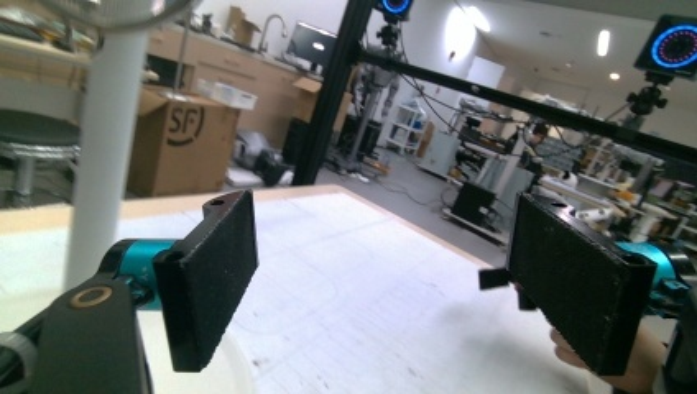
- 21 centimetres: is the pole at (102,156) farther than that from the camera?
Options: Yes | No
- No
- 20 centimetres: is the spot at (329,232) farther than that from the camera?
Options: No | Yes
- Yes
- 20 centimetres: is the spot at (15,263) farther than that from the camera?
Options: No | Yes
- Yes
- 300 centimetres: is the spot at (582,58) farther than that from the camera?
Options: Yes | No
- Yes
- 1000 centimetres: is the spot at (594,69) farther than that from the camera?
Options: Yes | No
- No
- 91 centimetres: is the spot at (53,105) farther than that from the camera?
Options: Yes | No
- Yes
